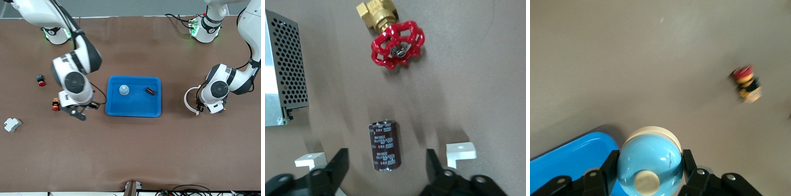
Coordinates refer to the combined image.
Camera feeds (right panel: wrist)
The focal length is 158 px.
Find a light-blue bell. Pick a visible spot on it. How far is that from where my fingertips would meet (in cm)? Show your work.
Where the fingertips would meet: at (650, 155), depth ≈ 16.4 cm
Light-blue bell: at (650, 157), depth ≈ 12.3 cm
Ahead = object depth − fingertip depth = 12.3 − 16.4 = -4.1 cm
Right of the fingertips ≈ 0.2 cm
Down from the fingertips ≈ -1.4 cm
Distance = √(ahead² + right² + down²) = √((-4.1)² + 0.2² + (-1.4)²) = 4.3 cm
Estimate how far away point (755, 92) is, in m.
0.350
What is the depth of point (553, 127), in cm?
31.4
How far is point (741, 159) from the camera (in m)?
0.408
